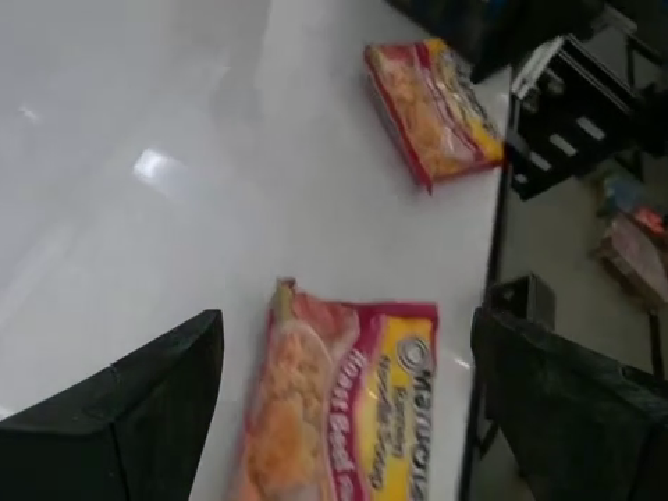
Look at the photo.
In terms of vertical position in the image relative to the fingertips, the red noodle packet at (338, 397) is further down.
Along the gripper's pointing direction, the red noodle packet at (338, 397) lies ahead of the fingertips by 96 millimetres.
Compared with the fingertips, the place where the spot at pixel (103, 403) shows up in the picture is lower.
